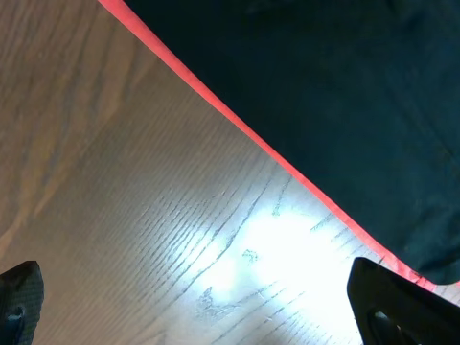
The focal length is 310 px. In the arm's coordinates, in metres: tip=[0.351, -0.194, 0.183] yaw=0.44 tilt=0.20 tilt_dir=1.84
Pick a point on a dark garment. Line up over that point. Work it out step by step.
Dark garment: pixel (360, 80)
Going straight down, the gripper lands at: (186, 161)
Error right in the picture ~ 0.148 m
Error up in the picture ~ 0.072 m
Picture right, in the arm's axes = (cos(yaw), sin(yaw)) = (cos(0.44), sin(0.44)) = (0.905, 0.426)
Picture up, in the arm's axes = (-sin(yaw), cos(yaw)) = (-0.426, 0.905)
Move = error right * picture right + error up * picture up = 0.148 * (0.905, 0.426) + 0.072 * (-0.426, 0.905) = (0.103, 0.128) m
Goal = tip + move = (0.351, -0.194) + (0.103, 0.128) = (0.454, -0.066) m
Length of the move = sqrt(0.103**2 + 0.128**2) = 0.164 m
Lined up before the move (within 0.02 m)? 0.164 >= 0.02, so no
